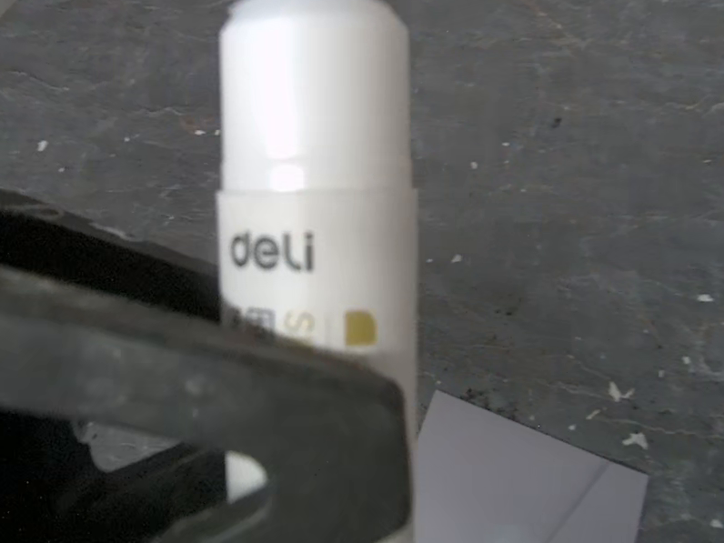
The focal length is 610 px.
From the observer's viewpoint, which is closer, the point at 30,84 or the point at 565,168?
the point at 565,168

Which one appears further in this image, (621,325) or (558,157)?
(558,157)

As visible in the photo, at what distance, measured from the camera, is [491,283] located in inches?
14.59

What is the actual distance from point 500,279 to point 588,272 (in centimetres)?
5.1

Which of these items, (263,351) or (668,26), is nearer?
(263,351)

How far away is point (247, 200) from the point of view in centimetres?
6.8

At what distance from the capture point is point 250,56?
0.067m

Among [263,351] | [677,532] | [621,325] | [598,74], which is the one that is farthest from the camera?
[598,74]

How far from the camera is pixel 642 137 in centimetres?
41.0

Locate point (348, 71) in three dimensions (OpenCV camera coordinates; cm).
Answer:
(-0.2, -2.1, 6.7)

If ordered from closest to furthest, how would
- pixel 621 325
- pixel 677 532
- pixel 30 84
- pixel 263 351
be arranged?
pixel 263 351 < pixel 677 532 < pixel 621 325 < pixel 30 84

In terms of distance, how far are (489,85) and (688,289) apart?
18.6cm

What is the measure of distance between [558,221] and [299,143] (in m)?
0.344

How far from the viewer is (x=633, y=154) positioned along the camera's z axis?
40.4cm

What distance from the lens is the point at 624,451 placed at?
0.320 metres

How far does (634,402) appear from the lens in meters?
0.331

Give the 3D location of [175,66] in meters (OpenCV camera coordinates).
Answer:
(-0.155, -0.158, 0.492)

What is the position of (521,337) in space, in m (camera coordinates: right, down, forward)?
(0.089, 0.035, 0.353)

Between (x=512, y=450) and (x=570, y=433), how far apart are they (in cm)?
3.2

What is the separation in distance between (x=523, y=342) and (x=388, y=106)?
0.300 m

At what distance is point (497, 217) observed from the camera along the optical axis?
392mm

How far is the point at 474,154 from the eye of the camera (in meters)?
0.418

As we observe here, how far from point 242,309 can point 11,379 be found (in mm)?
24
